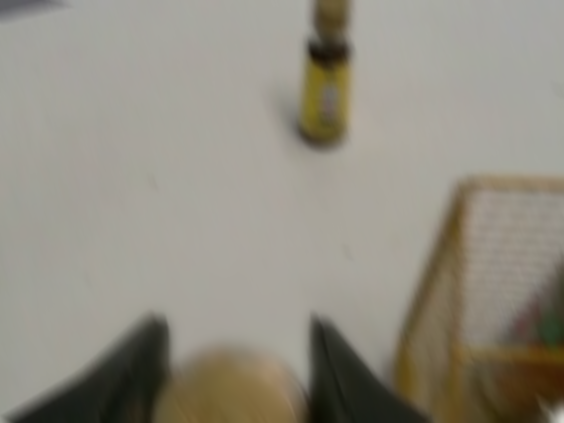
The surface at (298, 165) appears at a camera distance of 63.0 cm.
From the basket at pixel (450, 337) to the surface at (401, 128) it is 34.4 cm.
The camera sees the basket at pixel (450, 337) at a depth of 33.6 cm.
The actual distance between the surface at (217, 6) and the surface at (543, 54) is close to 33.0 cm.
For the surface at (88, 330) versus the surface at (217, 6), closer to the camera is the surface at (88, 330).
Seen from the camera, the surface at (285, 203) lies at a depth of 60.9 cm.
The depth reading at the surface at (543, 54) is 70.0 cm.
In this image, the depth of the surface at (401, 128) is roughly 65.1 cm.
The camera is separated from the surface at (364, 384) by 10.5 cm.
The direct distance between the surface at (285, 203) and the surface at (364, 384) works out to 50.6 cm.
